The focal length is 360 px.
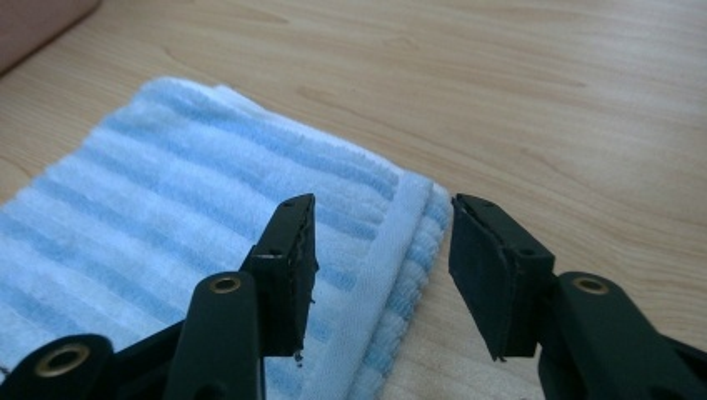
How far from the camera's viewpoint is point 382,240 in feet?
0.411

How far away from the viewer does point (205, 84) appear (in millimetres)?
197

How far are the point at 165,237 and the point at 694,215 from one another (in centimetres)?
20.9

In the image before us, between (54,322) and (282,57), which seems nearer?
(54,322)

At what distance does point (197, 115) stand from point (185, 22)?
0.113 metres

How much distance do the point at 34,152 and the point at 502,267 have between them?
0.213 m

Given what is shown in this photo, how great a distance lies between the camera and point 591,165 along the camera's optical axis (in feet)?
0.533

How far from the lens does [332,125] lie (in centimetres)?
17.9

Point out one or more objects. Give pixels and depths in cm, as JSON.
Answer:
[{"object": "towel", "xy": [167, 207], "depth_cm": 13.6}]

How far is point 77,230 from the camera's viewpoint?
130 millimetres

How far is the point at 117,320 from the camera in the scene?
0.115 metres

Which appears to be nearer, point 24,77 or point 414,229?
point 414,229

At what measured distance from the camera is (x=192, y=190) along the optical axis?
0.459 ft

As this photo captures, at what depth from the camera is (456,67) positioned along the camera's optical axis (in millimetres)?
200

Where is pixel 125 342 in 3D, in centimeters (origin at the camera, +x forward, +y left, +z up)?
(11.2, 7.0, -4.4)

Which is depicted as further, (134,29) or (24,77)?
(134,29)

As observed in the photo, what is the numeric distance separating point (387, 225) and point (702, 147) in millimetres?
159

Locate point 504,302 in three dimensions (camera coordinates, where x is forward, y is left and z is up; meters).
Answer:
(0.074, -0.031, -0.021)
